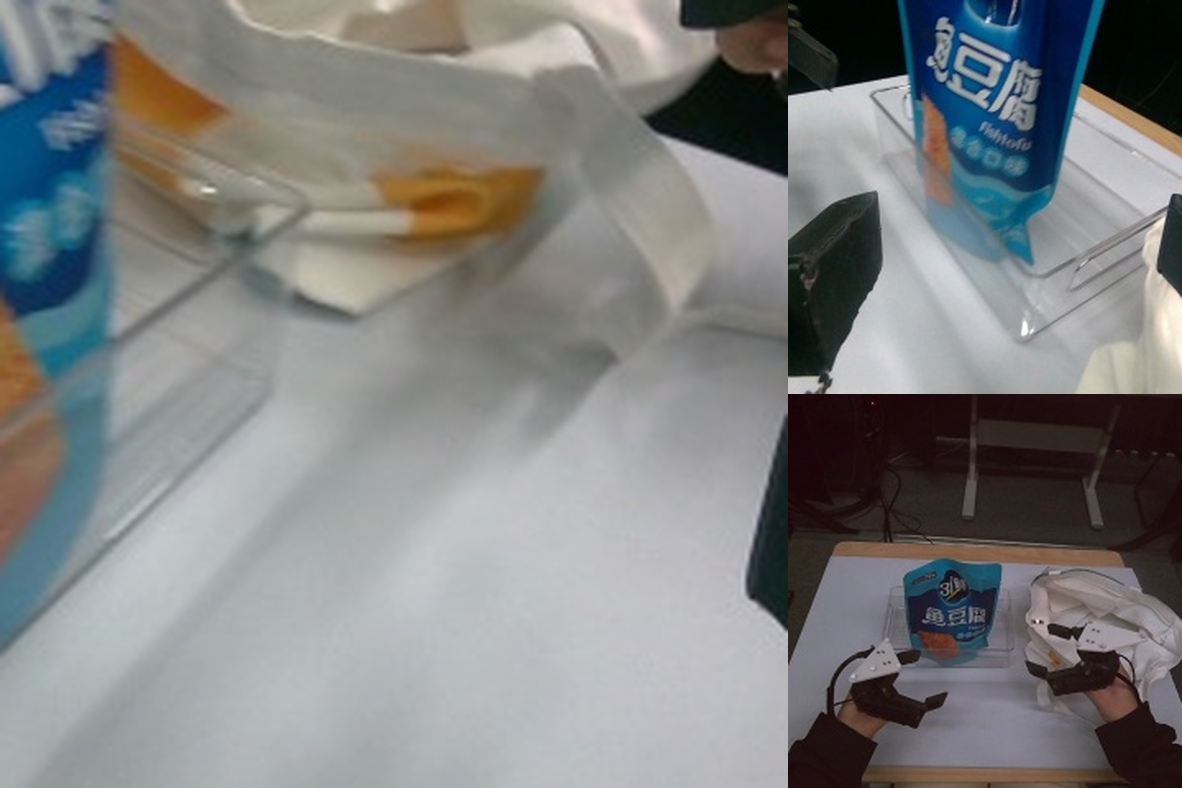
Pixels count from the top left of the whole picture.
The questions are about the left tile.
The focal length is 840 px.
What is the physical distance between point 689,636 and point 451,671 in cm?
7.7

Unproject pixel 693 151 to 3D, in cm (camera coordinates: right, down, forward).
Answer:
(17.9, -14.7, 53.8)

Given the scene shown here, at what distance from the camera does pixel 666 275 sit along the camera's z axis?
0.267 meters

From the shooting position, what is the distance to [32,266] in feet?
0.554

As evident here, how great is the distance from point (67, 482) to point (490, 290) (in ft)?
0.744

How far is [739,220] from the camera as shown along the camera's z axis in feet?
1.568

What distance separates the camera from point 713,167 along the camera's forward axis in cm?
52.5

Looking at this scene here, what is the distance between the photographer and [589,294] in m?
0.394

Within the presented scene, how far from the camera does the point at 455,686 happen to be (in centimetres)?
23.1

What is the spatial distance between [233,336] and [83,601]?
0.301ft

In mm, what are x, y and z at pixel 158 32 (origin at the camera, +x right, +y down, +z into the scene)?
(-83, -128, 287)

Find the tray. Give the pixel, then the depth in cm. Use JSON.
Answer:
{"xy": [202, 378], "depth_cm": 26.2}

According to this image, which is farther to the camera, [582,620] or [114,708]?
[582,620]

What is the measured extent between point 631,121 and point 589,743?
0.578 feet

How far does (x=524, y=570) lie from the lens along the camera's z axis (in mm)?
267

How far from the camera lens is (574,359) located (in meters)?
0.355

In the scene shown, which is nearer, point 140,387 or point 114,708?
point 114,708

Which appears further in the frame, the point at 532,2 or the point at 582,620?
the point at 532,2
